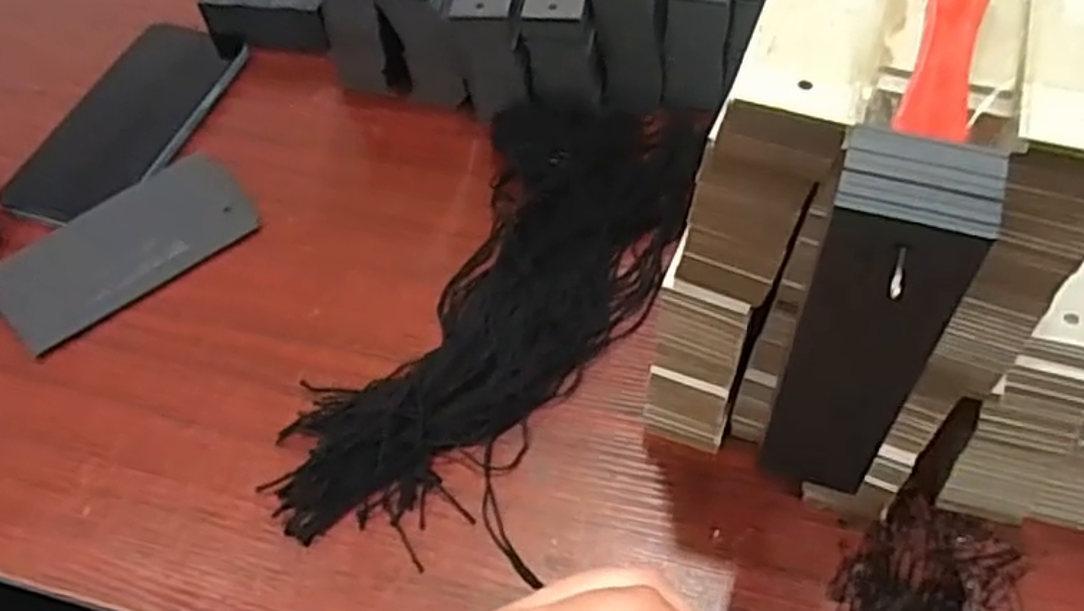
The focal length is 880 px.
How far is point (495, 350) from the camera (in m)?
0.408
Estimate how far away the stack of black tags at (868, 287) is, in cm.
23.1
